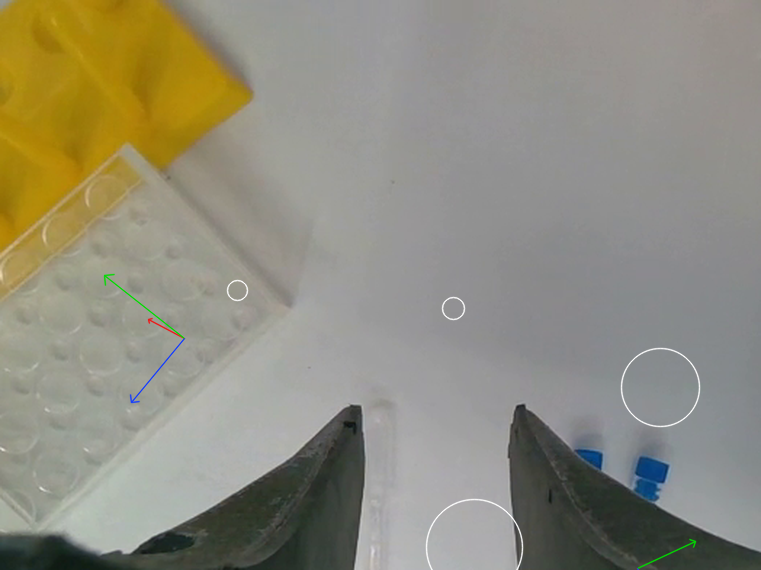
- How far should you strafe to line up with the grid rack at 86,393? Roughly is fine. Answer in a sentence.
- Relative to the jaws, the side-to-side position of the grid rack at 86,393 is 14 centimetres left.
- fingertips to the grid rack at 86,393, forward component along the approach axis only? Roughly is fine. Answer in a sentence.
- Measured along the approach axis, the fingertips are short of the grid rack at 86,393 by 6 centimetres.
